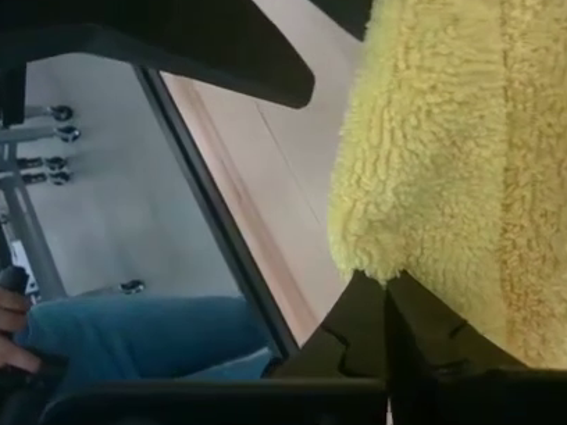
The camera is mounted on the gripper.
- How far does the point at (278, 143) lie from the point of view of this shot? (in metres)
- Roughly 0.172m.
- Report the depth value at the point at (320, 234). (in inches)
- Maybe 6.5in.
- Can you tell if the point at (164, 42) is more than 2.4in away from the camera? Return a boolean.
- true
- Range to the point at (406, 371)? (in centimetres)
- The camera is 7.4cm from the point at (406, 371).
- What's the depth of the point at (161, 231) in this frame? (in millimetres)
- 1963mm, roughly.
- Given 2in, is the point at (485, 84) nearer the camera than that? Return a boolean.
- false
